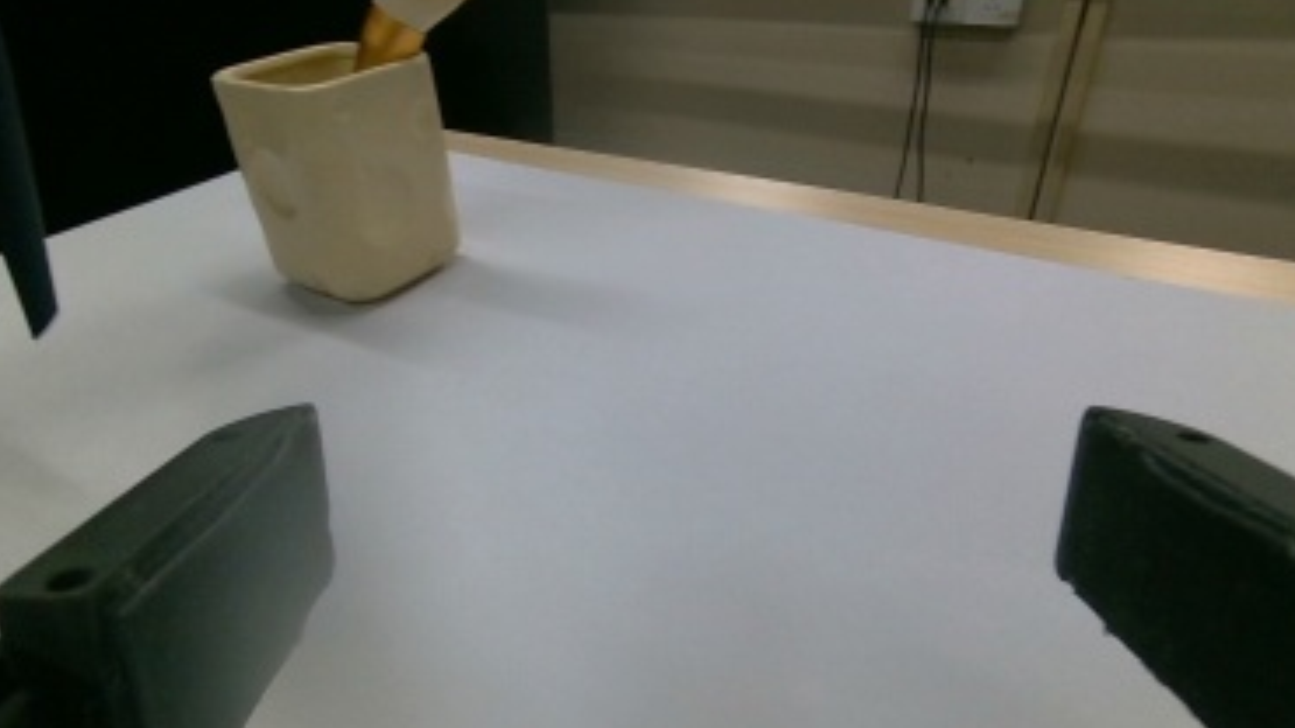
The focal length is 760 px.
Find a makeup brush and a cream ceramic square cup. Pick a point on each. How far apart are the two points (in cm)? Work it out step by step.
Makeup brush: pixel (400, 26), depth: about 35.0 cm
Cream ceramic square cup: pixel (334, 127), depth: about 33.3 cm
Gap across the image: about 5.8 cm
Depth gap = 35.0 - 33.3 = 1.7 cm
Total distance = sqrt(gap across the image^2 + depth gap^2) = sqrt(5.8^2 + 1.7^2) = 6.0 cm
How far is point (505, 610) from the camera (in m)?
0.22
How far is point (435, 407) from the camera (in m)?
0.31
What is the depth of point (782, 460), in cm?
26.9
